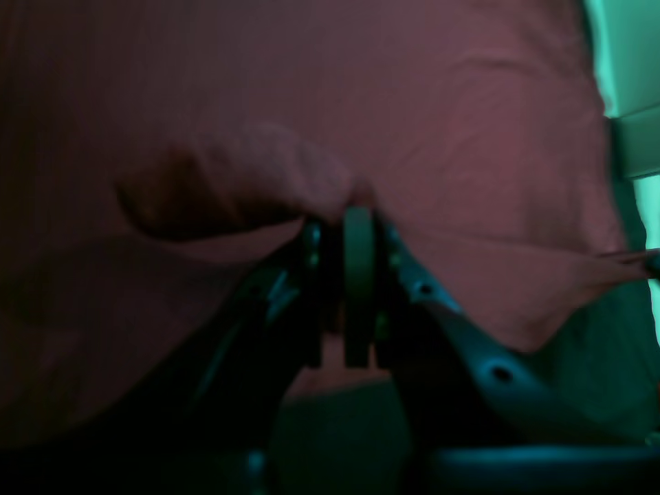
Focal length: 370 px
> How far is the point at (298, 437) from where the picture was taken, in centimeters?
About 20 cm.
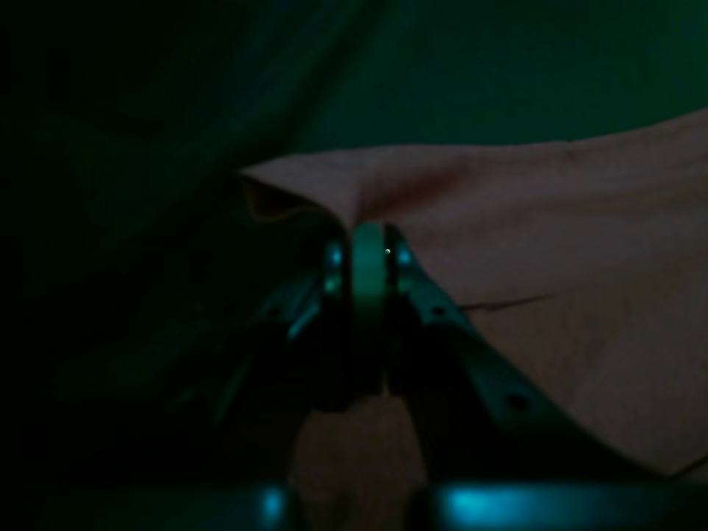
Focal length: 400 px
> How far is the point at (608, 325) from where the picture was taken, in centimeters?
About 25 cm.
